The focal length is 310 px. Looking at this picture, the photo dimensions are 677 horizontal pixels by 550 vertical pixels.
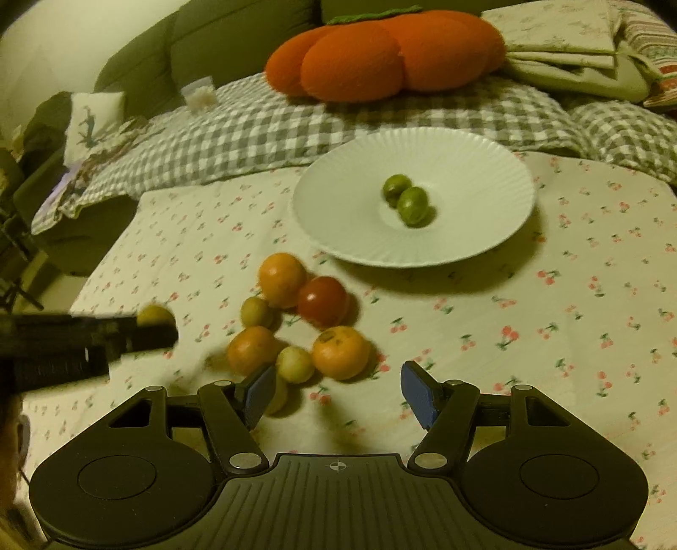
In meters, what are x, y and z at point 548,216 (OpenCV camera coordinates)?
(0.192, -0.070, 0.239)

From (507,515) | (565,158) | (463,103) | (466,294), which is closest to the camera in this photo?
(507,515)

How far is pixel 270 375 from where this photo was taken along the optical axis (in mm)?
117

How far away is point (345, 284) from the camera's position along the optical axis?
9.70 inches

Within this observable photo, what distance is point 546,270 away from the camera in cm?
20.5

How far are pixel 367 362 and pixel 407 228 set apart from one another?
12.6 centimetres

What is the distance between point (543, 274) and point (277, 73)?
400 mm

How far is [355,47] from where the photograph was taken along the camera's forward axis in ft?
0.927

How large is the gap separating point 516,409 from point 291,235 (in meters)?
0.262

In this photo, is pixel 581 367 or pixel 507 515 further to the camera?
pixel 581 367

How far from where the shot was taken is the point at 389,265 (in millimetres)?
194

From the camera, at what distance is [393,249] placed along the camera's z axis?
222mm

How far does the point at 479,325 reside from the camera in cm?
19.4

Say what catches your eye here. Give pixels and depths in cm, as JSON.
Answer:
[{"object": "red tomato", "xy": [322, 301], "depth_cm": 21.1}, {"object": "grey checked cushion", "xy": [338, 118], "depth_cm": 35.8}, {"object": "orange pumpkin pillow", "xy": [381, 50], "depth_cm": 27.8}, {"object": "white ribbed plate", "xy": [465, 169], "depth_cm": 27.4}]

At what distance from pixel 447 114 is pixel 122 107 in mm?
1209

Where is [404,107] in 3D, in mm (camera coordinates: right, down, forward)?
(80, -231, 339)

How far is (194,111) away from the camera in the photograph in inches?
21.65

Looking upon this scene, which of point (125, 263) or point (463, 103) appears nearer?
point (463, 103)
